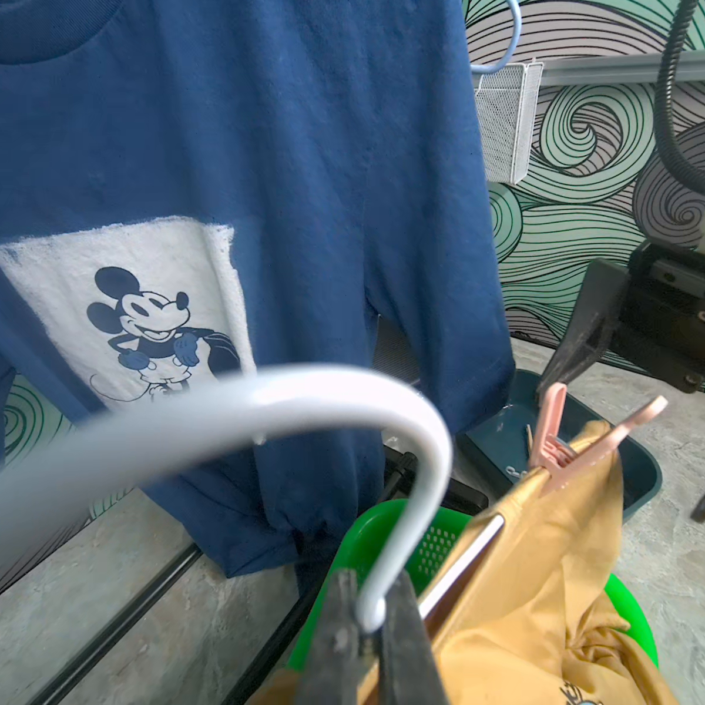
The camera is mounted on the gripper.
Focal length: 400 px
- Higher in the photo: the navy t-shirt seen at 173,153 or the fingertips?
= the navy t-shirt seen at 173,153
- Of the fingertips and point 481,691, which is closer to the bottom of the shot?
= point 481,691
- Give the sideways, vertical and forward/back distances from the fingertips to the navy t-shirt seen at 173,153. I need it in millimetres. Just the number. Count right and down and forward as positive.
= -108, -85, 190
